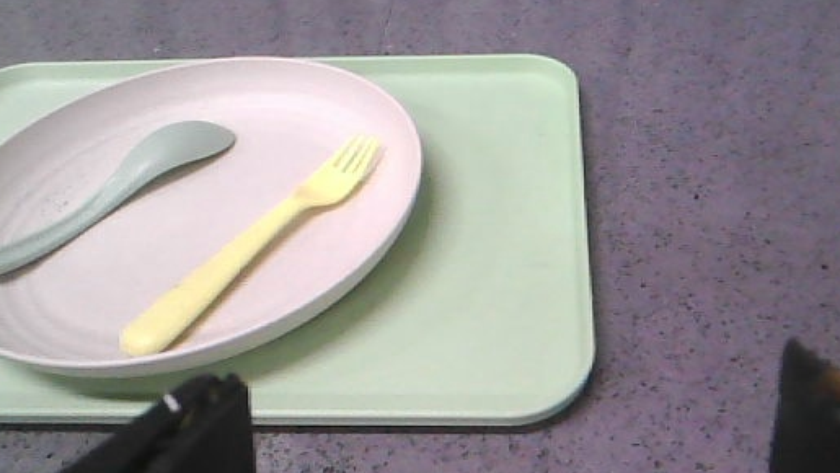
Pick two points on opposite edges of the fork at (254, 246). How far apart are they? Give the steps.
True span ~ 16.3 cm
Endpoints: (128, 353), (379, 142)
Span in the image = sqrt((379 - 128)**2 + (353 - 142)**2) = 328 px
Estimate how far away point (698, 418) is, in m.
0.306
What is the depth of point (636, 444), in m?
0.299
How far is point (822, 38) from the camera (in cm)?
52.0
